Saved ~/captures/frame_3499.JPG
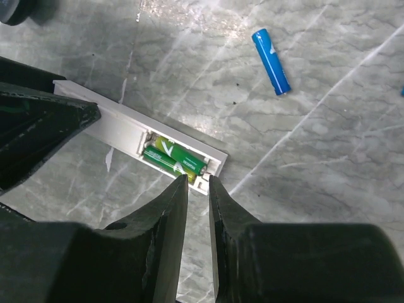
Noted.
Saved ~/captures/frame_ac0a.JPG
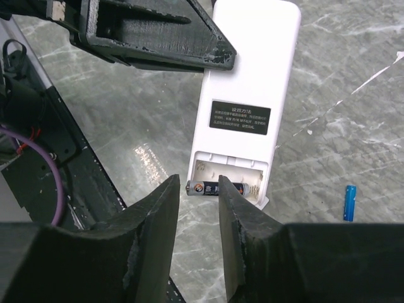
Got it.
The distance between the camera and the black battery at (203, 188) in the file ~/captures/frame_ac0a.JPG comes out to 6.3 inches.
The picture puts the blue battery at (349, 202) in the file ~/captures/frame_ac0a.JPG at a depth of 11.7 inches.
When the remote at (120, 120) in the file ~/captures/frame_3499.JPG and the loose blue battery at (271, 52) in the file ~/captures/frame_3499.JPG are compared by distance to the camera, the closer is the loose blue battery.
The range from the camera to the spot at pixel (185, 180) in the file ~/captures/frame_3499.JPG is 5.2 inches.
